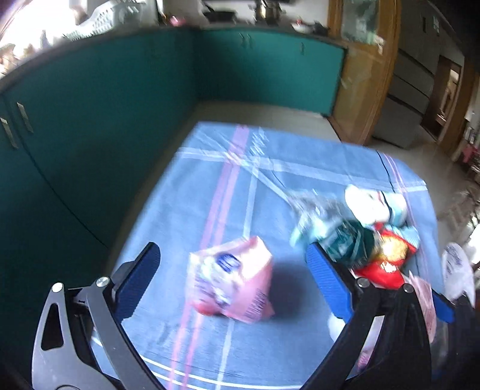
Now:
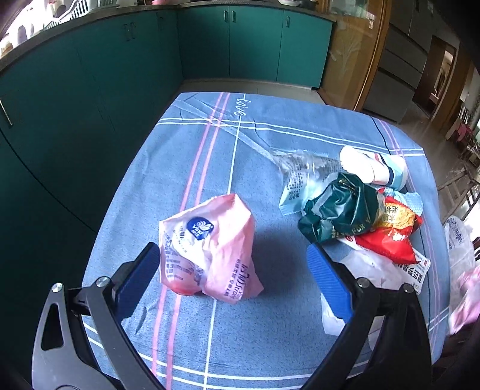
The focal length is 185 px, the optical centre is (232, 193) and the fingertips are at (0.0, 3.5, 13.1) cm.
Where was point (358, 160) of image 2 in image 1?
[362, 201]
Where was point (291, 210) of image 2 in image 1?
[301, 247]
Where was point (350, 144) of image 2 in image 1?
[356, 182]
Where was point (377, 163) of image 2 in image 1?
[379, 204]
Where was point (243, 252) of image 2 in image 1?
[262, 286]
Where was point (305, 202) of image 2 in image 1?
[312, 239]
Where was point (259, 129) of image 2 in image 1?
[275, 169]
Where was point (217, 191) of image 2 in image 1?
[237, 227]
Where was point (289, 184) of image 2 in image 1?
[300, 223]
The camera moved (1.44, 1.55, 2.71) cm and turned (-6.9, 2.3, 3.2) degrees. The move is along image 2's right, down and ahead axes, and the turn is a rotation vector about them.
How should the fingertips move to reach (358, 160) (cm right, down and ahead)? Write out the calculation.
In image 1: (362, 201)
Lens distortion: too large to triangulate
Depth by eye ≈ 17.7 cm
Right of the camera ≈ 14.8 cm
Down from the camera ≈ -3.8 cm
Offset = (right, down, depth) − fingertips = (14.8, -3.8, 17.7) − (0.0, 3.5, 13.1) = (14.8, -7.3, 4.6) cm
If I closed now, would that point be between the fingertips? no
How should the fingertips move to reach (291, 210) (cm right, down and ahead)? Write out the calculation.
In image 1: (301, 247)
Lens distortion: small
Corrected for the turn = (301, 247) rotated by (6.9, -2.3, -3.2) degrees = (293, 219)
Disparity in y = 219 − 210 = 9 px, too small to triangulate
Depth by eye ≈ 16.7 cm
Right of the camera ≈ 5.5 cm
Down from the camera ≈ 1.6 cm
Offset = (right, down, depth) − fingertips = (5.5, 1.6, 16.7) − (0.0, 3.5, 13.1) = (5.5, -1.9, 3.6) cm
If I closed now, would that point be between the fingertips? no
